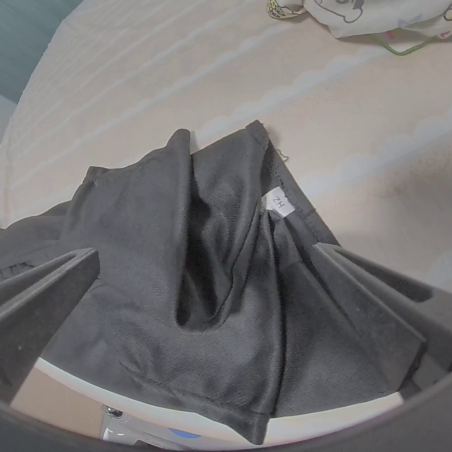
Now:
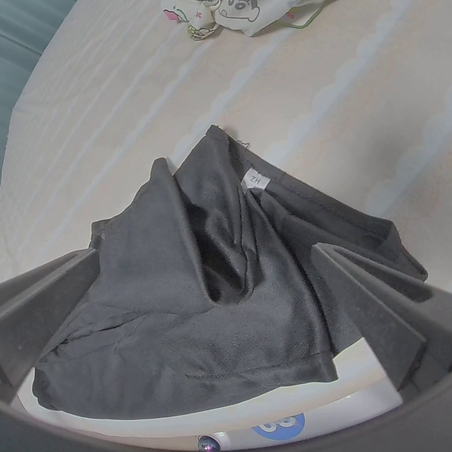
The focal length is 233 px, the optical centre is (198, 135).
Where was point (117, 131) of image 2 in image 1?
[151, 80]
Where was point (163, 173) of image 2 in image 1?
[181, 147]
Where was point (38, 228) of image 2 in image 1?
[41, 144]
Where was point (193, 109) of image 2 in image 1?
[241, 91]
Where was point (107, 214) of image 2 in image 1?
[108, 163]
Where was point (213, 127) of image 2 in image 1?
[257, 123]
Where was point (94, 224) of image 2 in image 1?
[92, 168]
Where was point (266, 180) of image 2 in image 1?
[290, 207]
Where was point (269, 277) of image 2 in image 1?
[246, 312]
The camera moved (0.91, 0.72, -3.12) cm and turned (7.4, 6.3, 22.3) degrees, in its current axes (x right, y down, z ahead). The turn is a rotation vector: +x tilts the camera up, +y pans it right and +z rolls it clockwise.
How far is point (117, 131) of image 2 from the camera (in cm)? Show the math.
Same point in image 1: (151, 80)
Lens distortion: small
With the camera's turn undone = (151, 80) rotated by (-7.4, -6.3, -22.3) degrees = (113, 136)
Shift in y = 136 - 131 = 5 px, too small to triangulate
Depth ≈ 31.9 cm
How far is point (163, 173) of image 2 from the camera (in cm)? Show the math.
Same point in image 1: (181, 147)
Lens distortion: small
With the camera's turn undone = (181, 147) rotated by (-7.4, -6.3, -22.3) degrees = (167, 188)
Shift in y = 188 - 173 = 15 px
Pixels from centre = 188 - 135 = 53 px
Depth = (focal length × move down - pixels from centre × move ahead) / shift = (233 × 0.72 - 53 × (-3.12)) / 15 = (167.76 - (-165.36)) / 15 = 333.12 / 15 = 22.2 cm
